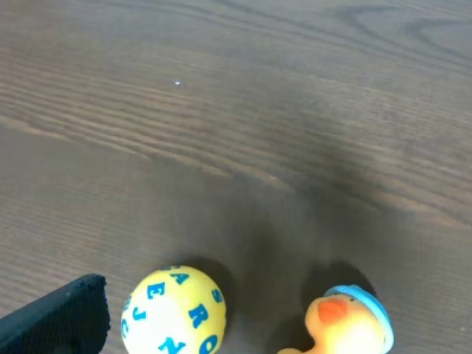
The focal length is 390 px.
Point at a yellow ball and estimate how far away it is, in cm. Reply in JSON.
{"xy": [173, 309], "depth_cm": 22.9}
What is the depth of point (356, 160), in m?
0.36
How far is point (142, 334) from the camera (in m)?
0.22
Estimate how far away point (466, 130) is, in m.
0.39
